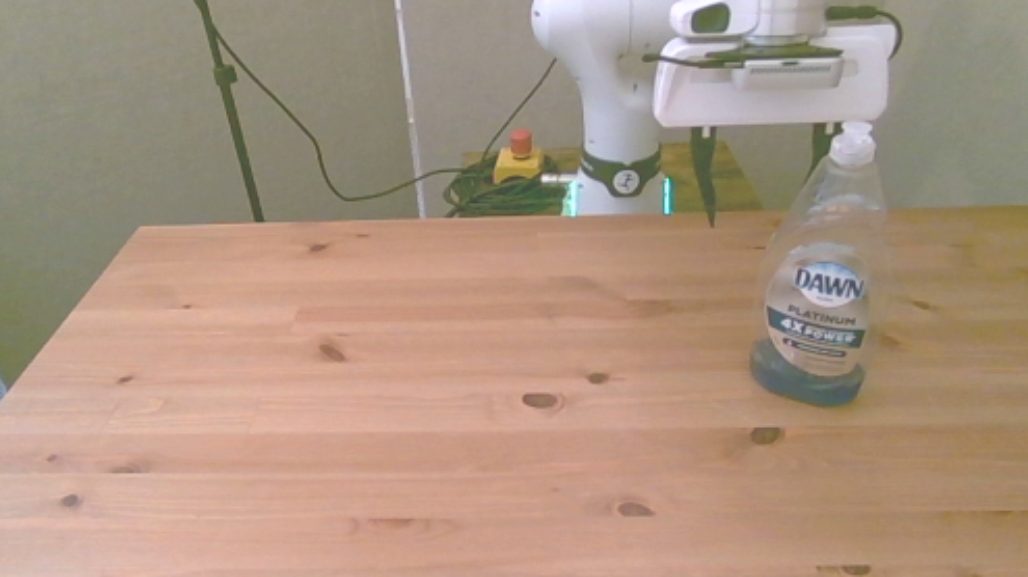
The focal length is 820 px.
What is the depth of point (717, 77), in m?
0.707
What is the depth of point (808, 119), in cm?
71.4
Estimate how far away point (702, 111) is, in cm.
71.7
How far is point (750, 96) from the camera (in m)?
0.709
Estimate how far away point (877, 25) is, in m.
0.690
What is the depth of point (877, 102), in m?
0.703
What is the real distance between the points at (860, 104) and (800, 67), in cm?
6.3
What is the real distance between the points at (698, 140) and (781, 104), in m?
0.076
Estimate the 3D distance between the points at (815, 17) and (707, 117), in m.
0.116
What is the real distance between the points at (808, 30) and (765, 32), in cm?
3.6
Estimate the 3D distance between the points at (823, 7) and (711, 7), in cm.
9.0
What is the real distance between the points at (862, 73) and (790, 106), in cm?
6.3
